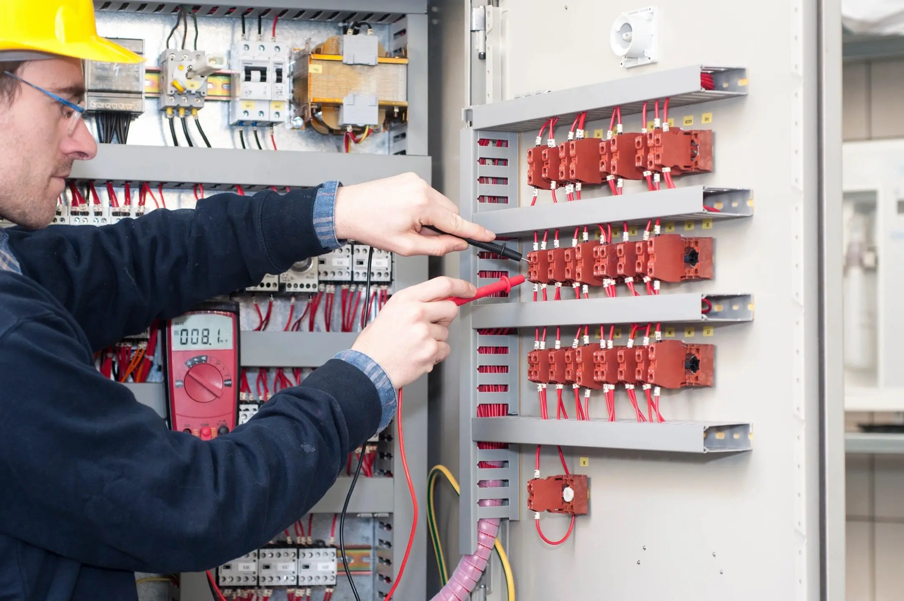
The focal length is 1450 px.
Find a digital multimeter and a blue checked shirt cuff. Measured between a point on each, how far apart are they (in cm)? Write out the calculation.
Digital multimeter: at (202, 370), depth ≈ 194.9 cm
Blue checked shirt cuff: at (376, 380), depth ≈ 157.1 cm
Gap across the image ≈ 25.3 cm
Depth gap = 194.9 − 157.1 = 37.8 cm
Total distance = √(gap across the image² + depth gap²) = √(25.3² + 37.8²) = 45.5 cm
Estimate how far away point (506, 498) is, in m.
1.853
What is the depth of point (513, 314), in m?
1.787
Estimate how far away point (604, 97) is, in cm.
169.7
